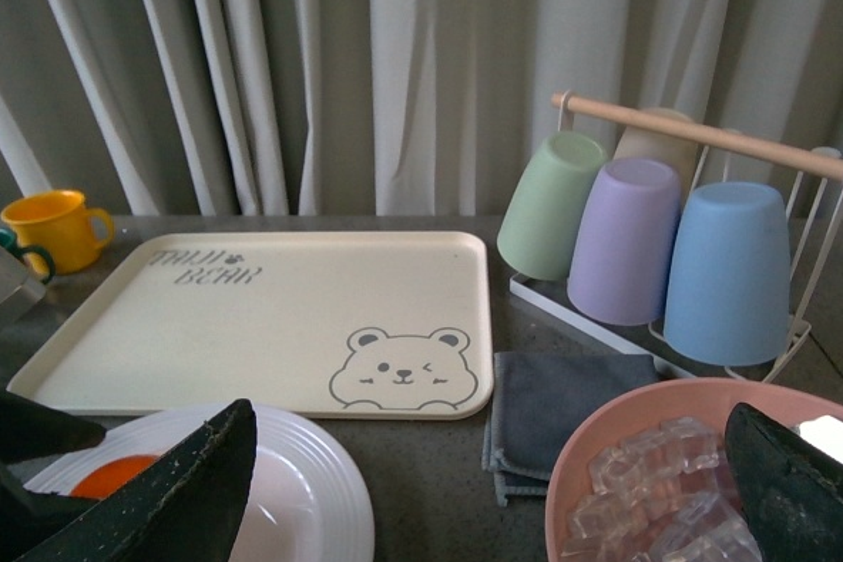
fingertips to the plate at x=323, y=514: 0.257 metres
the folded grey cloth at x=558, y=399 forward separation from the jaw tips along the approach axis: 0.237 metres
the folded grey cloth at x=558, y=399 horizontal side vs hand: right
